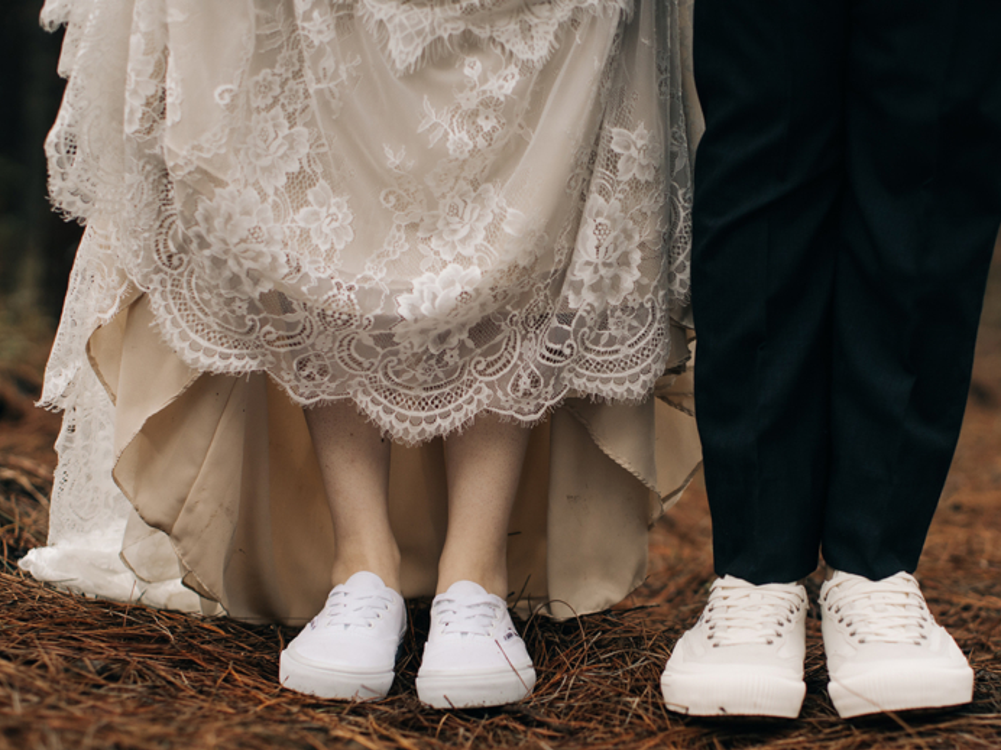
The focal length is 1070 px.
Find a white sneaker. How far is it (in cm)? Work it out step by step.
Position in the image: (888, 649)
Endpoints: (820, 588), (961, 704)
Span in pixels = √((961 − 820)² + (704 − 588)²) = 183 px
True span ≈ 13.7 cm
Distance from the camera = focal length × true span ÷ span in pixels = 1070 × 13.7 ÷ 183 = 80.1 cm
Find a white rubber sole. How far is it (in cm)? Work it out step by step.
Position in the image: (900, 688)
Endpoints: (831, 694), (972, 682)
Span in pixels = √((972 − 831)² + (694 − 682)²) = 142 px
True span ≈ 10.4 cm
Distance from the camera = focal length × true span ÷ span in pixels = 1070 × 10.4 ÷ 142 = 78.4 cm
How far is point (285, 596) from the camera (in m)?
1.014
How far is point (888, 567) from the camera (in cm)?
83.2
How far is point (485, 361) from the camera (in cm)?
84.7
